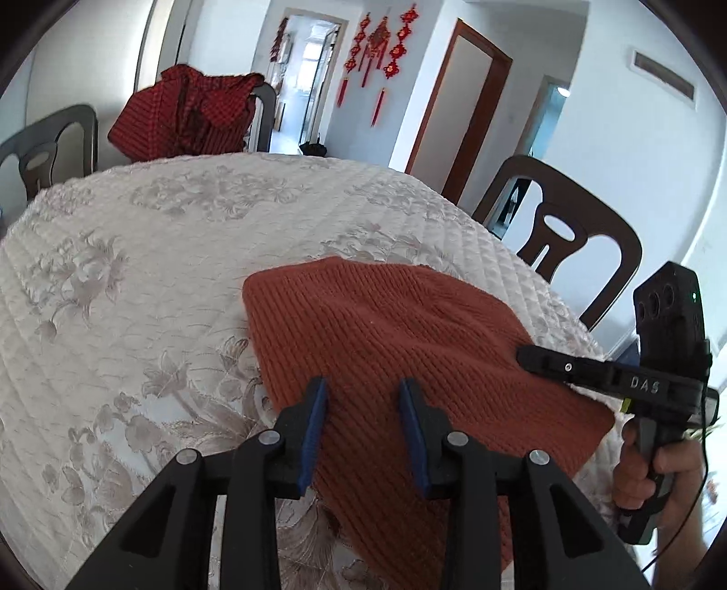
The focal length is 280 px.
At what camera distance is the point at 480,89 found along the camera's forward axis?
1983 millimetres

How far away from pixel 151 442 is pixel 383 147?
259.7 centimetres

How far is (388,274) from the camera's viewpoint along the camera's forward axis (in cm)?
19.8

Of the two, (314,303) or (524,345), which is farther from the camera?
(524,345)

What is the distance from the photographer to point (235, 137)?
57.9 cm

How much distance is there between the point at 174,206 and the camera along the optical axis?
263mm

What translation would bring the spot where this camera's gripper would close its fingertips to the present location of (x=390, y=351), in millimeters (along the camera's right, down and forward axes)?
(16, -15, 7)

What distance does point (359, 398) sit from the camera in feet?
0.395

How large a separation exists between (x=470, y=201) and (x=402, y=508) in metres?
3.191

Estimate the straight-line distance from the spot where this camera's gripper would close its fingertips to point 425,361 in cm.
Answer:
3.6

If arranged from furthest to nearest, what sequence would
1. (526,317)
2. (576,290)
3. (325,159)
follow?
(576,290) > (325,159) > (526,317)

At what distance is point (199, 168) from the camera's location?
36.5 centimetres

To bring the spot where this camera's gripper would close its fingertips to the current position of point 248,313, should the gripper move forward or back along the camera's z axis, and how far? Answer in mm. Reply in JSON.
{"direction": "forward", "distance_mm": 23}

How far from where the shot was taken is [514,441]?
0.381 feet

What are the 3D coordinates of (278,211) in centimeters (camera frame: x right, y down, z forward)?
(-9.3, -11.7, 30.0)

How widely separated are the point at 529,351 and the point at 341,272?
14.2cm

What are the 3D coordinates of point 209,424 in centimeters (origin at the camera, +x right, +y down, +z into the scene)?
(-7.7, 5.8, 12.1)

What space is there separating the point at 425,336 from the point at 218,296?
0.147 m

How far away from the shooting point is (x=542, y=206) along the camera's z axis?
19.20 inches

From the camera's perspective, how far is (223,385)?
0.458 ft

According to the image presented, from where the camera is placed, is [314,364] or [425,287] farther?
[425,287]

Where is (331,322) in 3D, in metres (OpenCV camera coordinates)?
(-0.014, 0.005, 0.146)

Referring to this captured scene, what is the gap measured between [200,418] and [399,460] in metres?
0.101

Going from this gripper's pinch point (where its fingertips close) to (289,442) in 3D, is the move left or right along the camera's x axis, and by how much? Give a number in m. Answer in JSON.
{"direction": "left", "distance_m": 0.021}

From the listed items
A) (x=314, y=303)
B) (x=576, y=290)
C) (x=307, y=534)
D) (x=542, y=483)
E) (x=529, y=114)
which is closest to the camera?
(x=542, y=483)

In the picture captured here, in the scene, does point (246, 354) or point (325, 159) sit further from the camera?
point (325, 159)

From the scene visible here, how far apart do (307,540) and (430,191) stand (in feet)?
1.912
